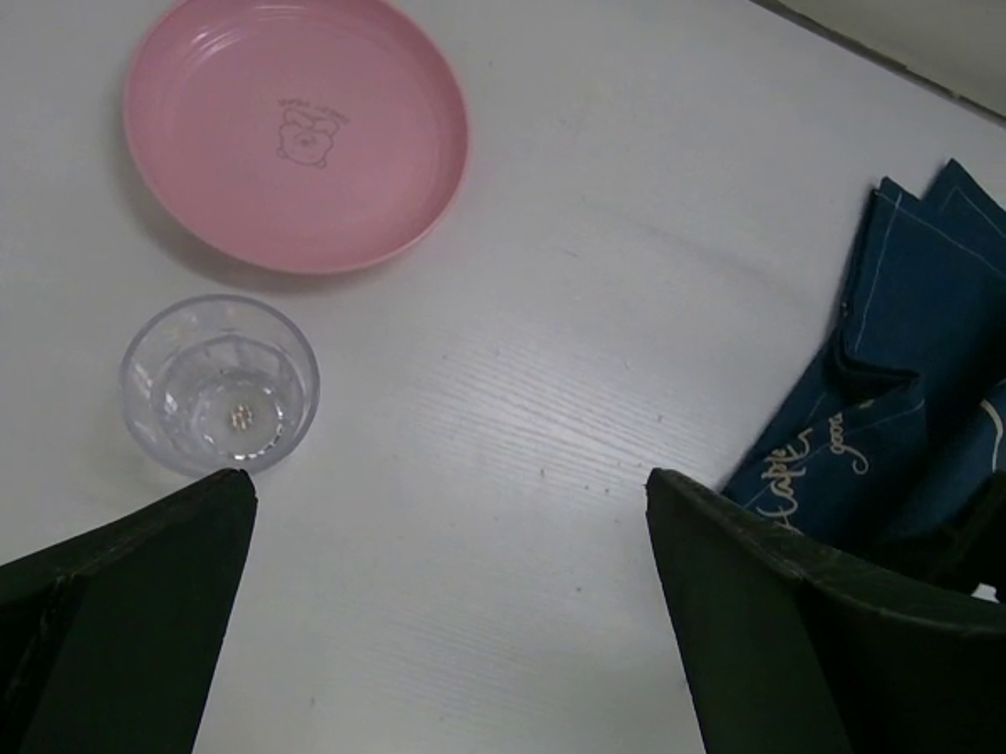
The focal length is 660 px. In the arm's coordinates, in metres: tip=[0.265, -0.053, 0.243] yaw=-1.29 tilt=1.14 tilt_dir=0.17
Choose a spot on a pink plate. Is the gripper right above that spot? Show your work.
Pink plate: at (299, 126)
Where the gripper would land: (369, 536)
Error right in the picture ≈ -0.051 m
Error up in the picture ≈ 0.252 m
Picture right, in the arm's axes = (cos(yaw), sin(yaw)) = (cos(-1.29), sin(-1.29)) = (0.277, -0.961)
Picture up, in the arm's axes = (-sin(yaw), cos(yaw)) = (0.961, 0.277)
Move = error right · picture right + error up · picture up = -0.051 · (0.277, -0.961) + 0.252 · (0.961, 0.277) = (0.228, 0.119) m
New position = tip + move = (0.265, -0.053) + (0.228, 0.119) = (0.493, 0.066) m
Length of the move = √(0.228² + 0.119²) = 0.257 m
Lined up (within 0.02 m)? 0.257 ≥ 0.02, so no
